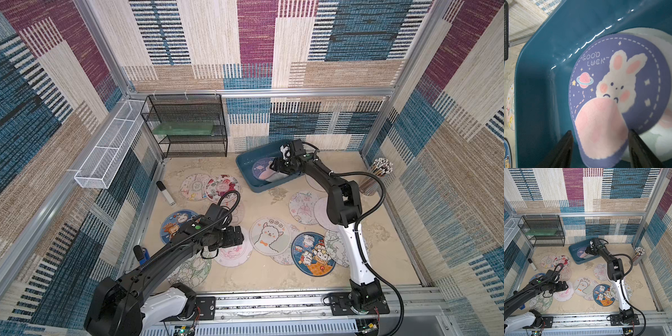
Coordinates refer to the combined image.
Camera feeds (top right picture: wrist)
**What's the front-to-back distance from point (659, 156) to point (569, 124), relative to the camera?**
About 0.098 m.

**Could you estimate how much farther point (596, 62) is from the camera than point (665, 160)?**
About 0.065 m.

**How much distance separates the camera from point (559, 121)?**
About 0.220 m.

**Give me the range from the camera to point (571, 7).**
About 0.131 m.

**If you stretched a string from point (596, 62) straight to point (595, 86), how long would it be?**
About 0.039 m.

